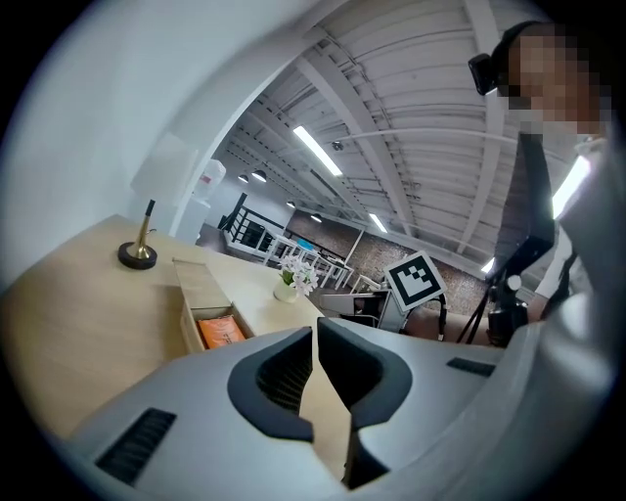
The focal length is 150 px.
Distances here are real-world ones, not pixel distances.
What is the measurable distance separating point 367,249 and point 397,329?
4986mm

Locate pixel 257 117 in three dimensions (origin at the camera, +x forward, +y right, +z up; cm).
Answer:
(221.4, -112.2, 258.3)

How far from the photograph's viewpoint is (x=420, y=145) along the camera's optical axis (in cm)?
161.3

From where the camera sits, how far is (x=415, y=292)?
157 millimetres

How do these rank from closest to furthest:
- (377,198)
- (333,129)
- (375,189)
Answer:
(333,129) → (375,189) → (377,198)

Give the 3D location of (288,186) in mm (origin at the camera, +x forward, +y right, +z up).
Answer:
(5063, -975, 2285)

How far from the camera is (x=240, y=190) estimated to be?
455.8 cm

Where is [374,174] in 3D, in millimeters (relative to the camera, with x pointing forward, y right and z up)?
(2876, 1285, 1622)

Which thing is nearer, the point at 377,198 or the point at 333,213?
the point at 377,198

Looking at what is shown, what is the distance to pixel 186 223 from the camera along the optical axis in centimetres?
121.5

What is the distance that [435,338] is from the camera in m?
0.151

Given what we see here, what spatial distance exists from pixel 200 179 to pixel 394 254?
509.5cm

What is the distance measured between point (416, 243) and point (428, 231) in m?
0.838

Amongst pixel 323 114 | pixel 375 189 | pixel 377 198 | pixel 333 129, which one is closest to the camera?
pixel 323 114

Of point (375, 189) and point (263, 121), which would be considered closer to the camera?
point (263, 121)

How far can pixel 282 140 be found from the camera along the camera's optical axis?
2724 mm

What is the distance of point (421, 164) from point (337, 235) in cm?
342.8

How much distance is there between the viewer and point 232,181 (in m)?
4.374

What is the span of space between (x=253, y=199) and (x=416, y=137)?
4.774 metres

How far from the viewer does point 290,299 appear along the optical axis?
632mm

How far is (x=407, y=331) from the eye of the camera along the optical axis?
16.3cm

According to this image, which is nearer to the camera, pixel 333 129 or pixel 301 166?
pixel 333 129

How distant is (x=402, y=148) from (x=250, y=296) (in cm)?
276.2
